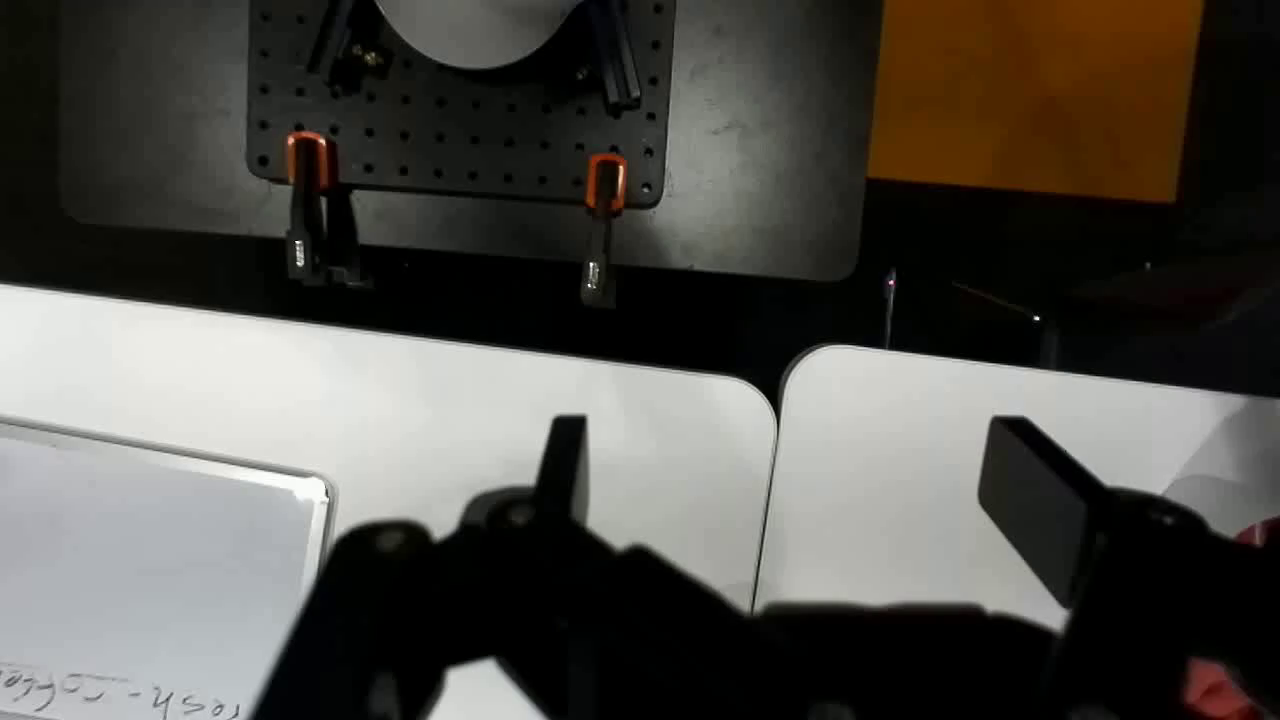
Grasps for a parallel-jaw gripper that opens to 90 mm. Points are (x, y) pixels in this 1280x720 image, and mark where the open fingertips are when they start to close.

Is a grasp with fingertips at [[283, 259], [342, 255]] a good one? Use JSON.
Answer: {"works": true}

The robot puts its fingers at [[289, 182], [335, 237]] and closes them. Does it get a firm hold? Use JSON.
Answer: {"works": false, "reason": "slips"}

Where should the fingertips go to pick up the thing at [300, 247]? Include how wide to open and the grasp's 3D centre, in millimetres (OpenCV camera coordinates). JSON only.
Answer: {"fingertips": [[286, 207], [338, 209]], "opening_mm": 39, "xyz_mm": [-251, -117, 555]}

